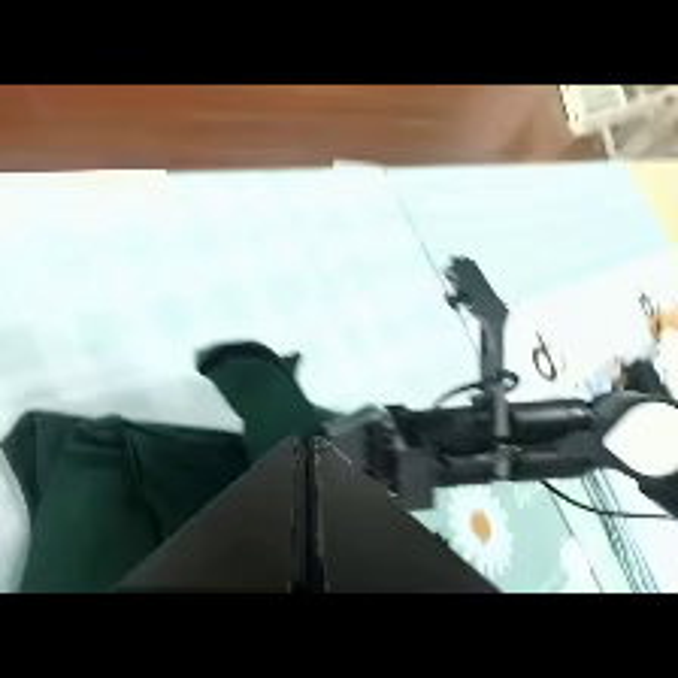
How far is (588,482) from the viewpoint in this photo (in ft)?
3.437

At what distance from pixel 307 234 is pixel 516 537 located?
0.444 m

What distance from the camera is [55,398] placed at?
570 mm

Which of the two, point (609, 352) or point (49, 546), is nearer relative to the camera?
point (49, 546)

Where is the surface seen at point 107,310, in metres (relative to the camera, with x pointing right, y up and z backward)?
(-0.182, 0.036, -0.636)

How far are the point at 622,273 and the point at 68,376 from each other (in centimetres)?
124.3

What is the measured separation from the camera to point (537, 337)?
3.724ft

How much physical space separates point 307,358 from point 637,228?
1219mm

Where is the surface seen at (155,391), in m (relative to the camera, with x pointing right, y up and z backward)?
(-0.139, -0.036, -0.632)

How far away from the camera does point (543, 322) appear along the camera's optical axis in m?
1.172

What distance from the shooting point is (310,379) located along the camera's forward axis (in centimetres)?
76.4

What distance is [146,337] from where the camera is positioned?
0.651 m

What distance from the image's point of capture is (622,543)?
40.88 inches

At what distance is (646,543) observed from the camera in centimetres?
108.3

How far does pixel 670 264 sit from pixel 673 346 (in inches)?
12.15

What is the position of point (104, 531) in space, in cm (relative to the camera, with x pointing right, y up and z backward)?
(-15.6, -13.3, -53.5)

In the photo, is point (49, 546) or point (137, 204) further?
point (137, 204)

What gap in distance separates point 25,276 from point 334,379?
1.097 ft

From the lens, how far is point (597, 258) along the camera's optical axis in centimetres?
144.2

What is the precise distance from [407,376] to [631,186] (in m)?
1.217

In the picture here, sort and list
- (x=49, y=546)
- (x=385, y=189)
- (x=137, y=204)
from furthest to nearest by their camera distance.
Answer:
1. (x=385, y=189)
2. (x=137, y=204)
3. (x=49, y=546)

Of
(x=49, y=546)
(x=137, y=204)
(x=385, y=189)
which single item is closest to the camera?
(x=49, y=546)

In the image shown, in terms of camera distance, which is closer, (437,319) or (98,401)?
(98,401)
